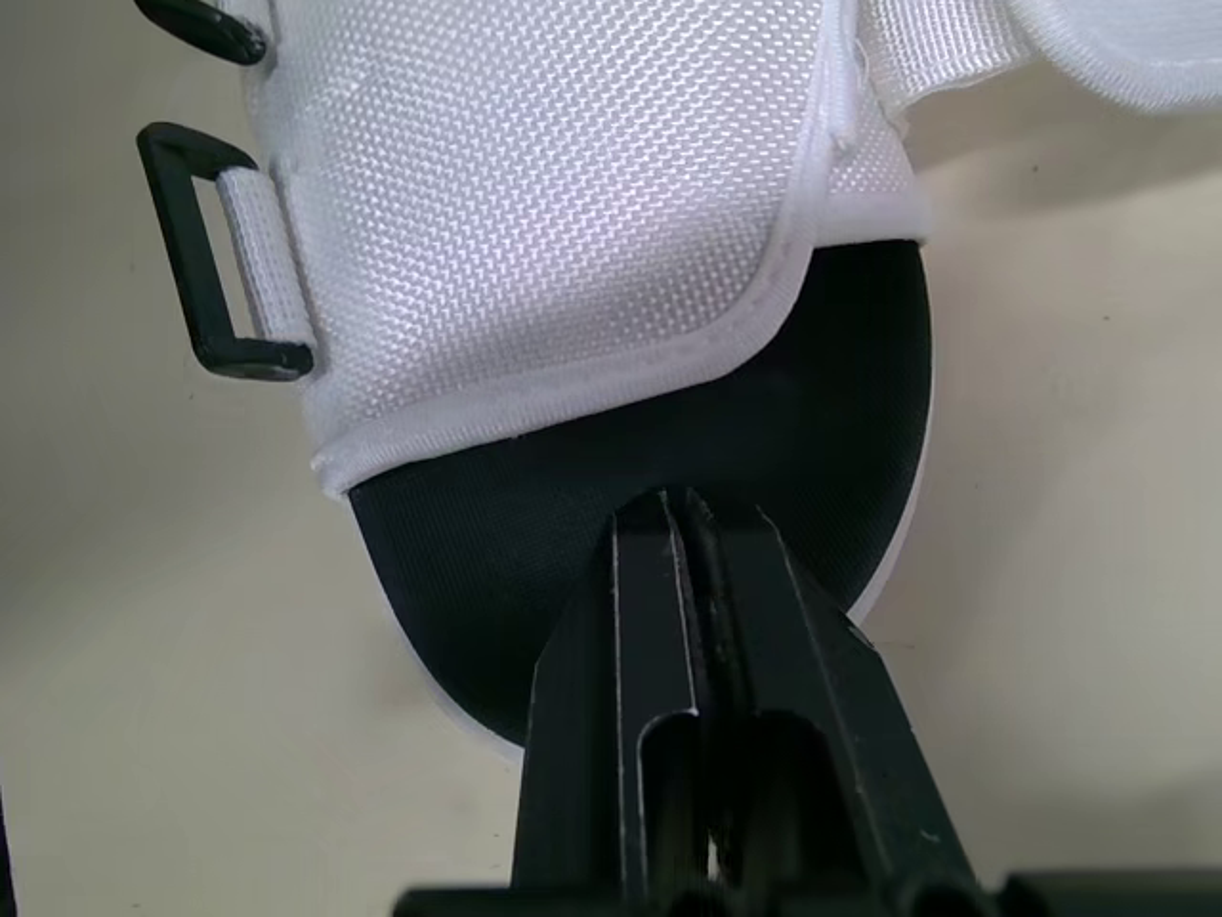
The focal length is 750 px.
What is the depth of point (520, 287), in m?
0.093
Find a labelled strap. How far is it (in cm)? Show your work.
Location: (249, 191)
Edge pixels: (241, 169), (288, 341)
Apparent size = √((288 - 241)² + (341 - 169)²) = 178 px
Real size ≈ 2.5 cm
Distance = focal length × real size / apparent size = 750 × 2.5 / 178 = 10.5 cm
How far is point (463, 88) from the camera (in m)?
0.095
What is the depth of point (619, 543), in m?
0.084
